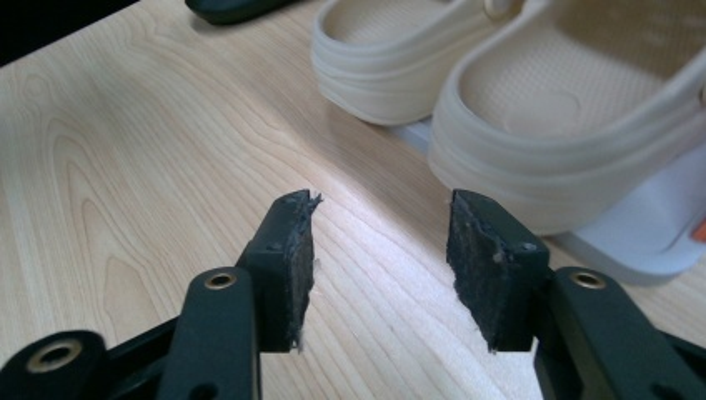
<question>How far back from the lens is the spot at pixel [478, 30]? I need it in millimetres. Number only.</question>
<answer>192</answer>
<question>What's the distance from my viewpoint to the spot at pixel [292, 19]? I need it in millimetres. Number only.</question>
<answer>334</answer>
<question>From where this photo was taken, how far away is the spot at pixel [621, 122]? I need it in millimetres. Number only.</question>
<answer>125</answer>
